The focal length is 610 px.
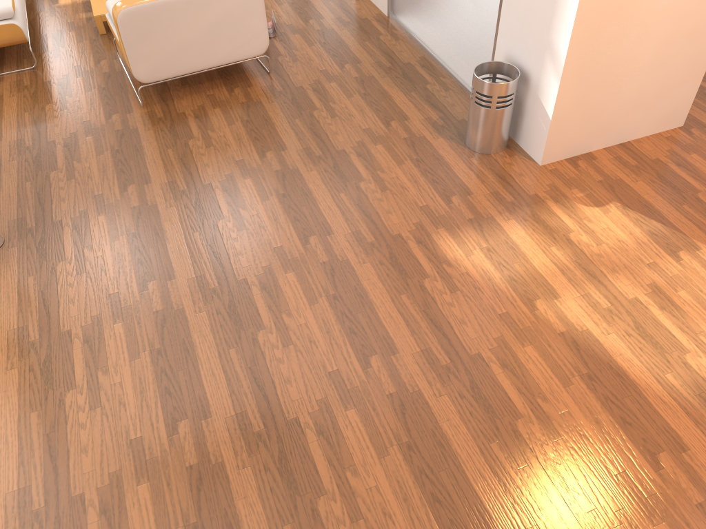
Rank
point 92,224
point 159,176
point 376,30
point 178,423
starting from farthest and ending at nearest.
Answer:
point 376,30 → point 159,176 → point 92,224 → point 178,423

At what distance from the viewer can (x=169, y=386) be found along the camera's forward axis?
97.8 inches

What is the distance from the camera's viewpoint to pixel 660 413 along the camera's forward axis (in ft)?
7.66

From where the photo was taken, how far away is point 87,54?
4.55 metres

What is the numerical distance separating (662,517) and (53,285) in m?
2.71

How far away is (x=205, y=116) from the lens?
12.8 feet

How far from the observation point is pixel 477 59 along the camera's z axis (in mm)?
3796

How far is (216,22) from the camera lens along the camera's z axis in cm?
382

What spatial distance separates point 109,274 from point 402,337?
144 cm

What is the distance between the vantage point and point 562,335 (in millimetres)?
2607

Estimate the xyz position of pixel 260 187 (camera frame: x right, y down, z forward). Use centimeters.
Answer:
(-51, -42, 338)

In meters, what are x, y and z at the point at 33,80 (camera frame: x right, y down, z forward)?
(-2.25, -1.30, 4.30)

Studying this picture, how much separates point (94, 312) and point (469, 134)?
7.26 ft

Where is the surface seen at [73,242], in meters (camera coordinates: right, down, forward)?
(-1.42, -0.11, 3.11)

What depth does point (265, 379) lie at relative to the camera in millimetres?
2495

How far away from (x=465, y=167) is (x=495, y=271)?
817 mm

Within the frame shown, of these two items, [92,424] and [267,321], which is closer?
[92,424]

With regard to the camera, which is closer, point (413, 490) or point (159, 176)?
point (413, 490)

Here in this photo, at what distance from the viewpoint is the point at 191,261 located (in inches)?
118

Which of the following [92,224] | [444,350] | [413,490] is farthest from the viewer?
[92,224]

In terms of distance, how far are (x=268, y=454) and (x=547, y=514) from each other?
1004 mm

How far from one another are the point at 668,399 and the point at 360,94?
2616 mm

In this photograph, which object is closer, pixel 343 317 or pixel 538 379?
pixel 538 379
